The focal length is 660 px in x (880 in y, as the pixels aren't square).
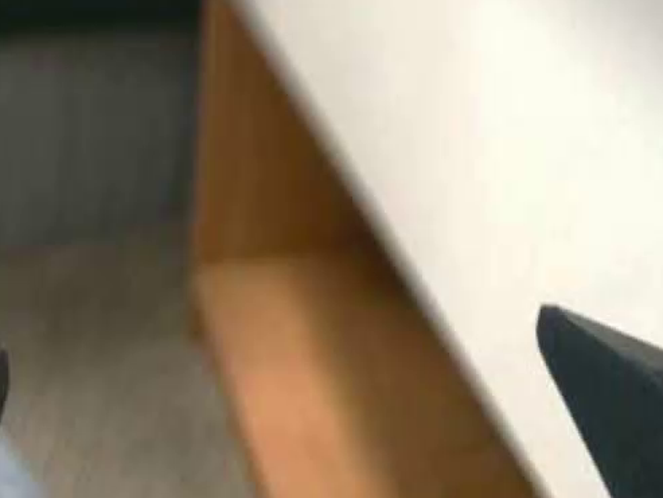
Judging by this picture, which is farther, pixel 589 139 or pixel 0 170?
pixel 0 170

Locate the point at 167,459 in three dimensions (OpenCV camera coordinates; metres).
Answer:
(-0.134, 0.129, 0.518)

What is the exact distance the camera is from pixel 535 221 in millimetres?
210

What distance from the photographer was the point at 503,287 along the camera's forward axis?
226mm

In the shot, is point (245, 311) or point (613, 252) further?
point (245, 311)

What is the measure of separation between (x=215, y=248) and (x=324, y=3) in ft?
0.942

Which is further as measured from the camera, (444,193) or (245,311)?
(245,311)

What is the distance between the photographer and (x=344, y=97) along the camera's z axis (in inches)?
11.80

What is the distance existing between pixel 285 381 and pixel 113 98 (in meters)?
0.255

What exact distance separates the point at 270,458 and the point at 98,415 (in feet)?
0.547

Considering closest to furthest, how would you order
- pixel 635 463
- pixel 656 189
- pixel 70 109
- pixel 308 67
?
1. pixel 635 463
2. pixel 656 189
3. pixel 308 67
4. pixel 70 109

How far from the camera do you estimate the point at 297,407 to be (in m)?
0.494

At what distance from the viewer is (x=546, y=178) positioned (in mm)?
203

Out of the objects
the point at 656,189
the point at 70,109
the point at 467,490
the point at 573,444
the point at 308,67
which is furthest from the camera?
the point at 70,109

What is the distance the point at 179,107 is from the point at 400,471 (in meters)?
0.331

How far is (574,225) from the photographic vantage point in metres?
0.197

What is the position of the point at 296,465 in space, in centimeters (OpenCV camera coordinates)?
(-2.6, 11.5, 46.2)

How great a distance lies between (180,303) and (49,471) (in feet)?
0.614

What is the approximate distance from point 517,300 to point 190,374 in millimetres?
408

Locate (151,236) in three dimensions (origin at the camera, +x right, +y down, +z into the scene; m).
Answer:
(-0.190, -0.010, 0.670)

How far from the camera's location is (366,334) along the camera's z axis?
55.8cm

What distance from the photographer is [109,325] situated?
0.590 m

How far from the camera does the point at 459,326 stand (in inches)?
9.80
